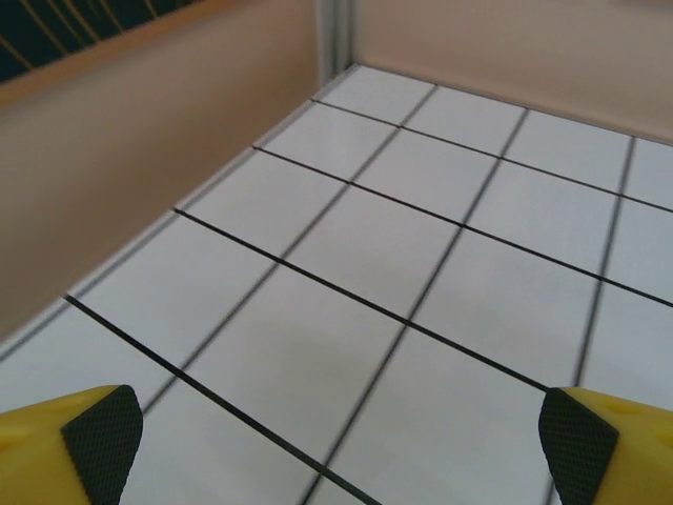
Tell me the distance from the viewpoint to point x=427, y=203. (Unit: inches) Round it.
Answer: 13 inches from the camera.
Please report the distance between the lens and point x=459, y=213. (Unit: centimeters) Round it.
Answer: Depth: 33 centimeters.
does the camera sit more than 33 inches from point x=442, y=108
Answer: no
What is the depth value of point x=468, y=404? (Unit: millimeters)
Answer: Close to 229 millimeters.
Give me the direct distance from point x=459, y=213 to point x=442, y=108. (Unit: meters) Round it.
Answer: Straight line: 0.16 meters.
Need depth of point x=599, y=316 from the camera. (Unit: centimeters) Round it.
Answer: Point x=599, y=316 sits about 27 centimeters away.
